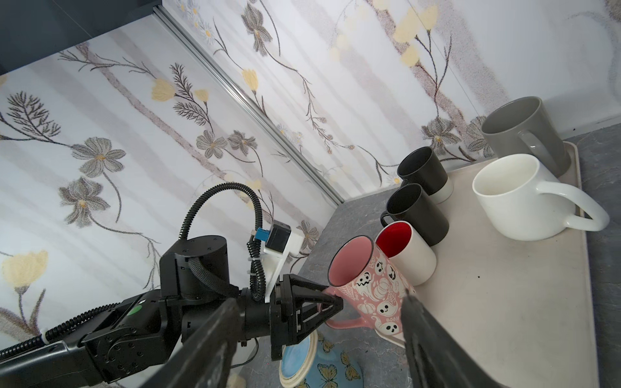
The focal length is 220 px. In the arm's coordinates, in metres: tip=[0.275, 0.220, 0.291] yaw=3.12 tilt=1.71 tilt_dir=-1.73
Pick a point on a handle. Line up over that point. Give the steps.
Handle: pixel (566, 190)
Spot straight below the gripper: below the image
Gap right in the image ≈ 0.208 m
Gap up in the image ≈ 0.160 m
Image right, in the arm's axes = (cos(yaw), sin(yaw)) = (cos(3.12), sin(3.12)) = (-1.000, 0.022)
Image up, in the arm's axes = (-sin(yaw), cos(yaw)) = (-0.022, -1.000)
Move = gap right * image right + gap up * image up = 0.208 * (-1.000, 0.022) + 0.160 * (-0.022, -1.000) = (-0.212, -0.155) m
Target = tip + move = (0.275, 0.220) + (-0.212, -0.155) = (0.063, 0.065) m
Distance to move = sqrt((-0.212)^2 + (-0.155)^2) = 0.263 m
Lined up already (within 0.02 m)? 0.263 >= 0.02, so no
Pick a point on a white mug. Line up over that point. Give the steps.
White mug: pixel (527, 202)
Spot straight below the gripper: below the image
Gap right in the image ≈ 0.181 m
Gap up in the image ≈ 0.185 m
Image right, in the arm's axes = (cos(yaw), sin(yaw)) = (cos(3.12), sin(3.12)) = (-1.000, 0.022)
Image up, in the arm's axes = (-sin(yaw), cos(yaw)) = (-0.022, -1.000)
Move = gap right * image right + gap up * image up = 0.181 * (-1.000, 0.022) + 0.185 * (-0.022, -1.000) = (-0.185, -0.181) m
Target = tip + move = (0.275, 0.220) + (-0.185, -0.181) = (0.090, 0.039) m
Distance to move = sqrt((-0.185)^2 + (-0.181)^2) = 0.259 m
Lined up already (within 0.02 m)? 0.259 >= 0.02, so no
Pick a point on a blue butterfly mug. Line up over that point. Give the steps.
Blue butterfly mug: pixel (315, 364)
Spot straight below the gripper: below the image
Gap right in the image ≈ -0.169 m
Gap up in the image ≈ 0.161 m
Image right, in the arm's axes = (cos(yaw), sin(yaw)) = (cos(3.12), sin(3.12)) = (-1.000, 0.022)
Image up, in the arm's axes = (-sin(yaw), cos(yaw)) = (-0.022, -1.000)
Move = gap right * image right + gap up * image up = -0.169 * (-1.000, 0.022) + 0.161 * (-0.022, -1.000) = (0.165, -0.165) m
Target = tip + move = (0.275, 0.220) + (0.165, -0.165) = (0.440, 0.055) m
Distance to move = sqrt(0.165^2 + (-0.165)^2) = 0.233 m
Lined up already (within 0.02 m)? 0.233 >= 0.02, so no
